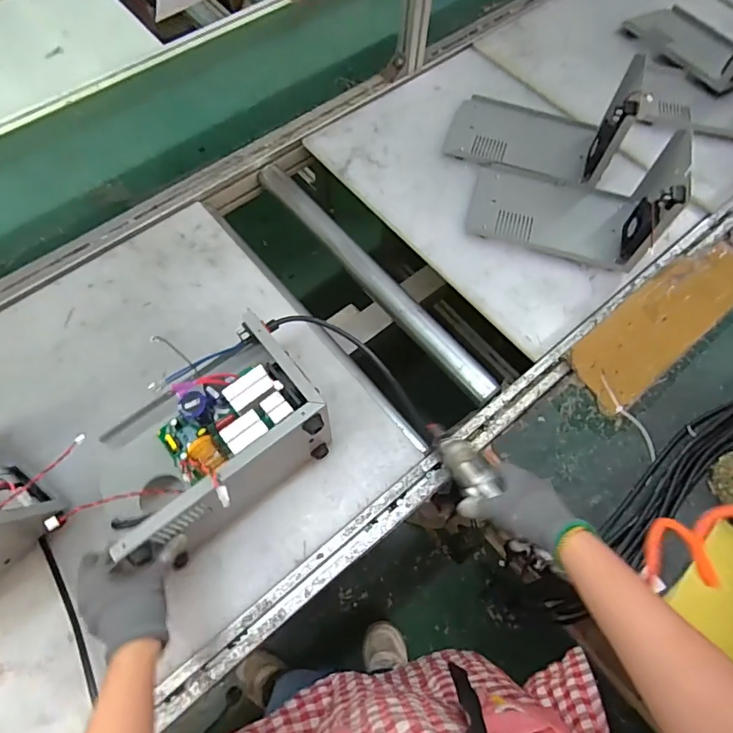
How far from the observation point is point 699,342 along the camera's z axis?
2.612 ft

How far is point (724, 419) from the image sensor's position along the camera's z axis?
717 mm

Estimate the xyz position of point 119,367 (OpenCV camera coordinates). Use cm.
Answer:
(-36.5, 0.2, 73.3)

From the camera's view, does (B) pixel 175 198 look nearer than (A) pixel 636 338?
No

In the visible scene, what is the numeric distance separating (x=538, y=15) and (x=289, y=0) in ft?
1.827

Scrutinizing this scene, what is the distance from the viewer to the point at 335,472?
672 millimetres

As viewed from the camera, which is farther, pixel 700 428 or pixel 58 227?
pixel 58 227

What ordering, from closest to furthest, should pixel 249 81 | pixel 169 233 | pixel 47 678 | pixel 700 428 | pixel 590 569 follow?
pixel 590 569, pixel 47 678, pixel 700 428, pixel 169 233, pixel 249 81

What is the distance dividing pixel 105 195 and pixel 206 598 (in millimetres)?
689

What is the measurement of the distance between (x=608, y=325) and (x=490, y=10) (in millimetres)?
786

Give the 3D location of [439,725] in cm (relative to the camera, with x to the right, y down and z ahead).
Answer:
(6.7, 32.9, 45.4)

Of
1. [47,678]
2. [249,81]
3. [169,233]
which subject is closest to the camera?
[47,678]

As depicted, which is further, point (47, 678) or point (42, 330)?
point (42, 330)

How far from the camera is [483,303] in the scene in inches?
31.06

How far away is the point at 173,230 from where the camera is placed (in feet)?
2.753

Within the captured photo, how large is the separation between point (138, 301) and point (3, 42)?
69.0 cm

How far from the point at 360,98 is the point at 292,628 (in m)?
1.209

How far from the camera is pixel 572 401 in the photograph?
2.409ft

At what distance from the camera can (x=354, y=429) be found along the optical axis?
0.708m

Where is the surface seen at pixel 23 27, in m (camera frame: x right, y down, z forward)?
(-0.694, -0.685, 1.002)

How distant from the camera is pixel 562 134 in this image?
909mm

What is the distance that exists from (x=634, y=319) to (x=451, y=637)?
36.22 inches

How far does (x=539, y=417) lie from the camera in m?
0.728
